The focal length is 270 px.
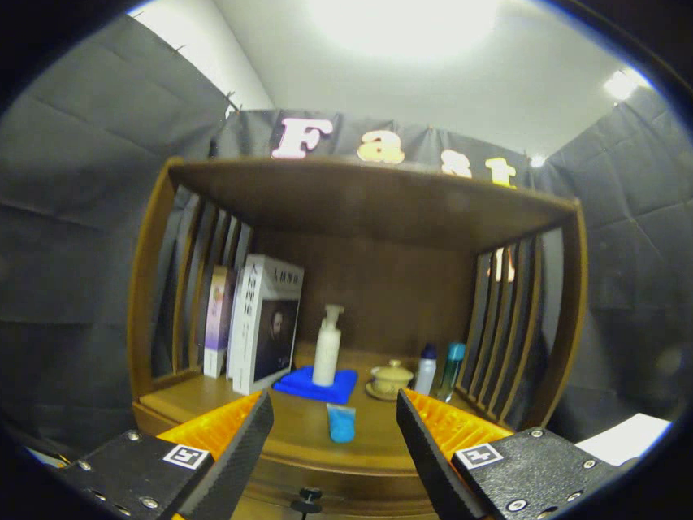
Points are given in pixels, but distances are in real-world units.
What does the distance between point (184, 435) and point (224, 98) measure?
1.653m

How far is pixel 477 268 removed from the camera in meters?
0.552

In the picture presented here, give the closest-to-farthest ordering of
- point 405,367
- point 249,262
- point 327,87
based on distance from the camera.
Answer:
point 249,262 → point 405,367 → point 327,87

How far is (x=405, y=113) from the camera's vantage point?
167.8 cm

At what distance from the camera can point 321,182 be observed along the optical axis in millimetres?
311

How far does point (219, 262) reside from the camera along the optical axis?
45.5 cm

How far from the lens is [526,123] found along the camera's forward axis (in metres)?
1.548

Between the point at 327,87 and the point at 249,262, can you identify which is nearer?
the point at 249,262

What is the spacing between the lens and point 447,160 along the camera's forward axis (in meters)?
1.191

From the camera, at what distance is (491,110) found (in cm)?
159.4

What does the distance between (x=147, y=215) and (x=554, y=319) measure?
130.8cm

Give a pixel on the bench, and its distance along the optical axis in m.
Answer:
[302, 441], 0.258 m

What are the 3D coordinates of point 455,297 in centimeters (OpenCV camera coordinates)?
(25.0, 9.5, 56.8)

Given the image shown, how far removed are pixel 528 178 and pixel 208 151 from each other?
170.1 cm

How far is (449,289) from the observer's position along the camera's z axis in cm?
57.2

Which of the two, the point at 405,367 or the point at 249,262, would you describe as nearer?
the point at 249,262

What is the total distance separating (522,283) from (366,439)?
1.187 ft

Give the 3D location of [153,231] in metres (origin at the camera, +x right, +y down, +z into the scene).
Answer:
(-0.245, -0.047, 0.273)
